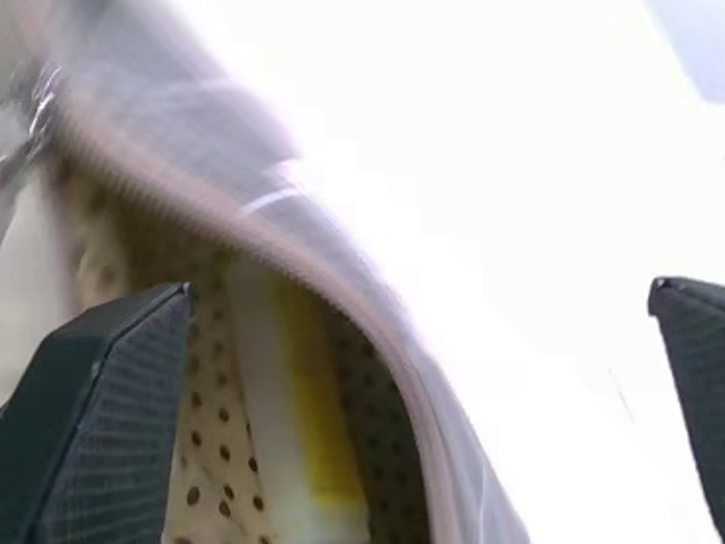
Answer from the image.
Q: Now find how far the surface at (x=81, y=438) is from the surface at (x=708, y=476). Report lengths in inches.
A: Best guess: 2.7 inches.
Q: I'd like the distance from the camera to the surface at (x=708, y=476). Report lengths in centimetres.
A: I'd say 9.0 centimetres.
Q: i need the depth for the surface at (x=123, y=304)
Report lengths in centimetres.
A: Maybe 9.2 centimetres.
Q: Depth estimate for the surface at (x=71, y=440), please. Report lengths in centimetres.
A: Roughly 6.4 centimetres.
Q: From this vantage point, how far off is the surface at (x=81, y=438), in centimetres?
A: Around 6.6 centimetres.
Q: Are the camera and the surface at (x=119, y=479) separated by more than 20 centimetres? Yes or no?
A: no
